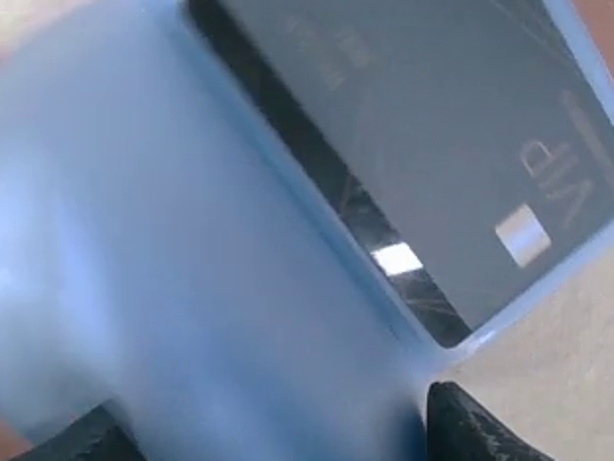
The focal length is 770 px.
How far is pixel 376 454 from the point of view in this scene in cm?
14.5

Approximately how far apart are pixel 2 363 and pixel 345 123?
78 mm

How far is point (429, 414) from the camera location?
5.74 inches

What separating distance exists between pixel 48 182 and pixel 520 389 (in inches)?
4.44

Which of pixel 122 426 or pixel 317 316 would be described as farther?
pixel 317 316

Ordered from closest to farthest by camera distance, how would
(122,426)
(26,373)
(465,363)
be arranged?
(122,426) → (26,373) → (465,363)

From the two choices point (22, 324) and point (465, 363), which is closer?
point (22, 324)

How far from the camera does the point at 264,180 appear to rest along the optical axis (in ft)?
0.462

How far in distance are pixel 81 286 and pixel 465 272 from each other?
0.241 ft

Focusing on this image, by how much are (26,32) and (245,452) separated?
8.6 centimetres

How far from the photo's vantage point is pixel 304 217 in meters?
0.144

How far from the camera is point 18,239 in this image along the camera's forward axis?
138mm

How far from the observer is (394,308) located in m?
0.151

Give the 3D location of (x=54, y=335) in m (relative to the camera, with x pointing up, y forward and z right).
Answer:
(-0.019, 0.141, -0.046)

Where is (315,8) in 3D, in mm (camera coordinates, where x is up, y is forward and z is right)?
(38, 134, 2)

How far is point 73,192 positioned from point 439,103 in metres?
0.068

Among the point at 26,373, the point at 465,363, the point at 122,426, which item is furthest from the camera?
the point at 465,363

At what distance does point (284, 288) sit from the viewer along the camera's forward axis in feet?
0.477

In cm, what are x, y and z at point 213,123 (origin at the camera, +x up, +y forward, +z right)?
(1.9, 13.6, -1.6)

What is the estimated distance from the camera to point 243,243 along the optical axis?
14.2 cm

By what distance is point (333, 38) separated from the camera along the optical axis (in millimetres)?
136

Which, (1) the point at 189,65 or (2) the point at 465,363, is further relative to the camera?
(2) the point at 465,363

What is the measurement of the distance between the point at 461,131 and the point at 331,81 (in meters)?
0.027
